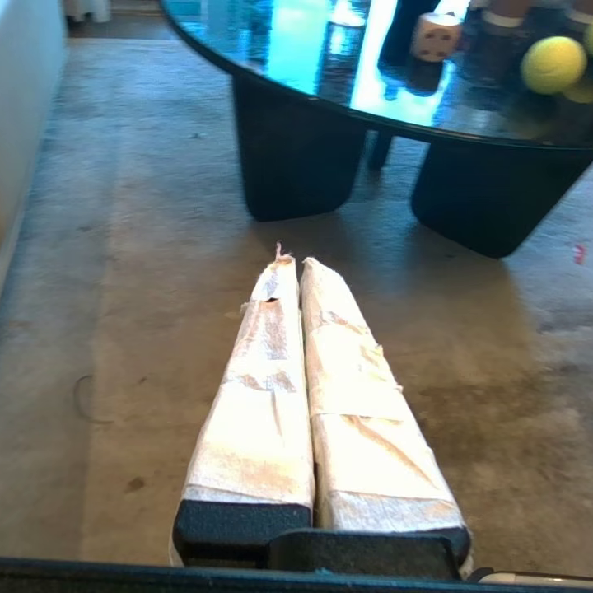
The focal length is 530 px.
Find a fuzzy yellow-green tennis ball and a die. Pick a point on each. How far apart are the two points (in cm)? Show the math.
Fuzzy yellow-green tennis ball: pixel (555, 58), depth ≈ 63.8 cm
Die: pixel (438, 30), depth ≈ 69.1 cm
Gap in the image plane ≈ 13.8 cm
Depth gap = 69.1 − 63.8 = 5.3 cm
Straight-line distance = √(gap in the image plane² + depth gap²) = √(13.8² + 5.3²) = 14.8 cm
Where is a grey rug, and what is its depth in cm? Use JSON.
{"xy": [581, 369], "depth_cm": 93.4}
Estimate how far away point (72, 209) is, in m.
1.13
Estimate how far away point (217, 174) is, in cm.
124.6
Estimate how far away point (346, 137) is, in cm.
101.3
